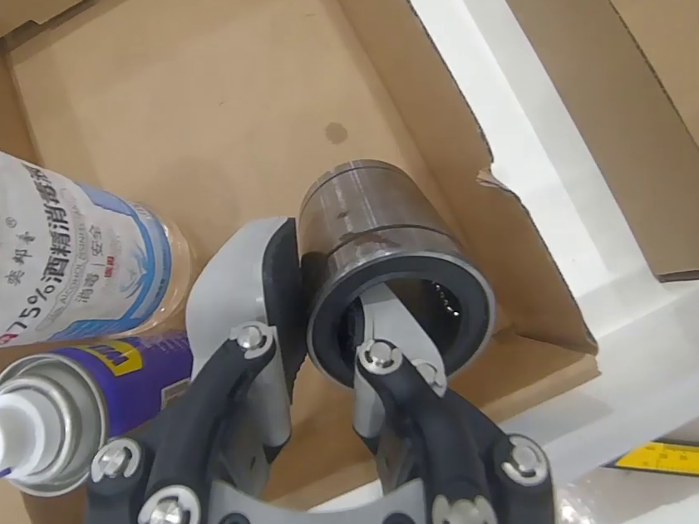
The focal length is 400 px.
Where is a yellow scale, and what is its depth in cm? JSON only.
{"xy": [676, 457], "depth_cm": 17.1}
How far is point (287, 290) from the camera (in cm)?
11.6
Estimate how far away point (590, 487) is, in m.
0.180
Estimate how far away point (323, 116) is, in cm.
21.6
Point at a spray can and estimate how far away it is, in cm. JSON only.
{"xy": [56, 406], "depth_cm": 11.1}
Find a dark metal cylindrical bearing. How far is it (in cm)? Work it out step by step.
Pixel: (370, 229)
Endpoints: (304, 277), (470, 262)
Apparent size = √((470 − 304)² + (277 − 262)²) = 167 px
True size ≈ 4.8 cm
Depth = focal length × true size ÷ apparent size = 400 × 4.8 ÷ 167 = 11.5 cm
